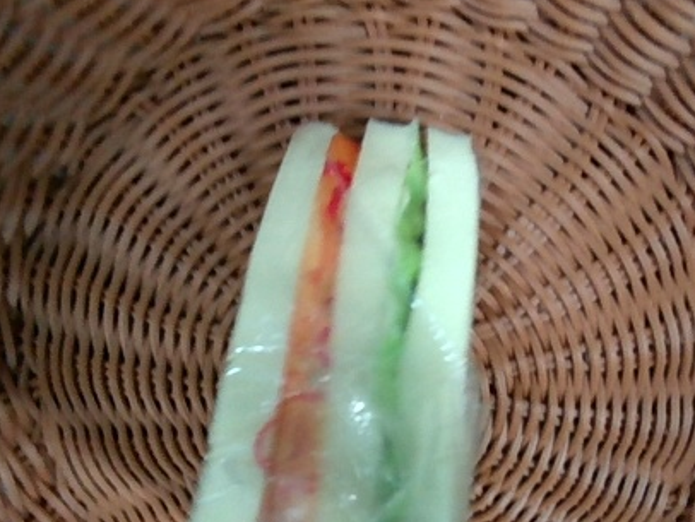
Q1. The point at x=666, y=180 to the round reddish-brown wicker basket located at x=680, y=303, how far in cm? Return JSON.
A1. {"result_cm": 3.6}

